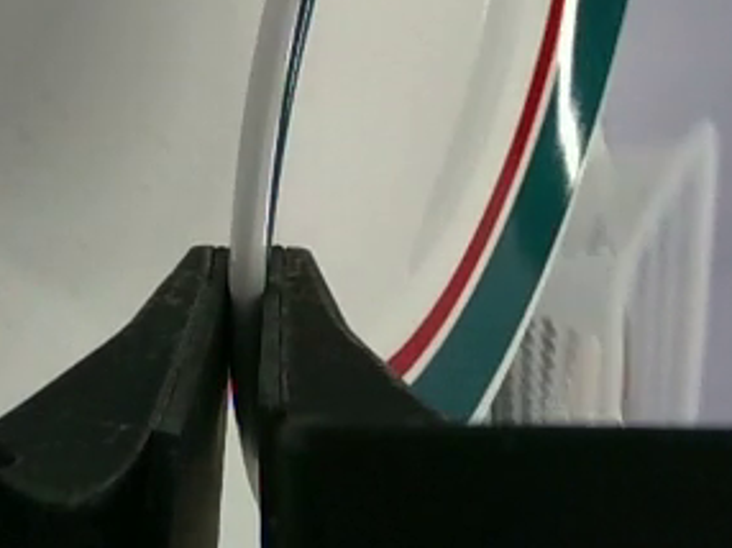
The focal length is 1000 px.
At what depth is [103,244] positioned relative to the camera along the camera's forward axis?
1.062 ft

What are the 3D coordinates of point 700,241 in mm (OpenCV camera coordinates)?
(253, -26, 784)

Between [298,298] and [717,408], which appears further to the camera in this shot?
[717,408]

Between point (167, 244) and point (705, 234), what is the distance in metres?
0.542

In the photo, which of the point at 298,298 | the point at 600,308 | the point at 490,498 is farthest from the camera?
the point at 600,308

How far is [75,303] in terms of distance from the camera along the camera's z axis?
316 millimetres

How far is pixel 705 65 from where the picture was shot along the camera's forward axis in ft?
2.412

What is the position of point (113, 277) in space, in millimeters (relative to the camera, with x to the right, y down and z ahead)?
(-84, 1, 331)

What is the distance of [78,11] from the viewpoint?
11.55 inches

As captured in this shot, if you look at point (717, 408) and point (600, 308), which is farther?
point (717, 408)

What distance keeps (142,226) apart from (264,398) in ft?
0.842

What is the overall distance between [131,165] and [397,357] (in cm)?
15.6

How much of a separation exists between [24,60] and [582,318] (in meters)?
0.369

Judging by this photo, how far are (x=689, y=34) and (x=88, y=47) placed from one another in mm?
522

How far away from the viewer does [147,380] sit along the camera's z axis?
3.67 inches

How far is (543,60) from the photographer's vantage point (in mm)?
226

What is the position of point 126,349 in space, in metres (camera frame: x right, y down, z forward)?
(-0.024, 0.008, 0.101)

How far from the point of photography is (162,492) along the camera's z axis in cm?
7.6

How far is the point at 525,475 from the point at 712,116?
810 mm

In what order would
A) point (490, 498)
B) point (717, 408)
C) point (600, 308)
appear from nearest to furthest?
point (490, 498) < point (600, 308) < point (717, 408)

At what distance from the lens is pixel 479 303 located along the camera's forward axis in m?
0.232

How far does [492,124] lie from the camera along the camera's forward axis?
8.62 inches
